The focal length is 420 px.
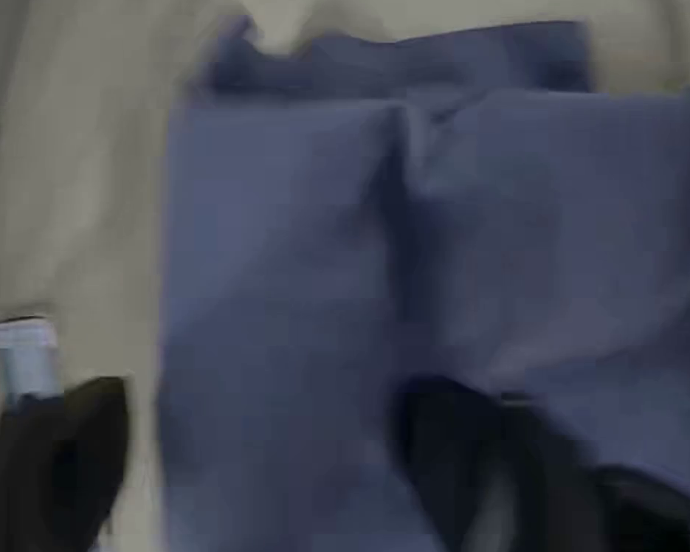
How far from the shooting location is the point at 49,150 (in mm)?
199

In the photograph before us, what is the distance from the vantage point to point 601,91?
146 millimetres

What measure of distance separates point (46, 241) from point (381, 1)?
225 mm

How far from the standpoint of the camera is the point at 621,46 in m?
0.143

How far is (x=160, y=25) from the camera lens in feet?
0.603

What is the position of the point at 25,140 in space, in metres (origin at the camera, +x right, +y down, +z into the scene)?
(-0.203, -0.081, 0.204)

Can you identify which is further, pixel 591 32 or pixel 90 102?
pixel 90 102

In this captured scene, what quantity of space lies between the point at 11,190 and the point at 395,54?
0.248 metres

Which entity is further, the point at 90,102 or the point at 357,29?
the point at 90,102

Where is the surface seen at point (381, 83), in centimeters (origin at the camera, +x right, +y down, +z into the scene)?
(1.7, -7.7, 15.9)

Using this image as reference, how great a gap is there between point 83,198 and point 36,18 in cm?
16.9

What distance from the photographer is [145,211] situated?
187 millimetres

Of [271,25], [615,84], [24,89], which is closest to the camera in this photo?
[615,84]

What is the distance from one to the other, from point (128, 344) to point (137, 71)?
146 millimetres

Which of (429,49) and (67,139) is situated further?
(67,139)

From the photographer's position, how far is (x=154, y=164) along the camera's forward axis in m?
0.186

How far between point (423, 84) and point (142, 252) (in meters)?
0.151

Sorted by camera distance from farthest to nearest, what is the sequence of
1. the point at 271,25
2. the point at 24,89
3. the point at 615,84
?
the point at 24,89
the point at 271,25
the point at 615,84

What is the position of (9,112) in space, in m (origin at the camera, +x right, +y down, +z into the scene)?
(-0.229, -0.107, 0.208)

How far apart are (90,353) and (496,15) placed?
0.854ft

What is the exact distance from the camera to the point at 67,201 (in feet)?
0.644

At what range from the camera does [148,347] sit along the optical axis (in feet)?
0.613

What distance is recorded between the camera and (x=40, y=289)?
0.674 feet
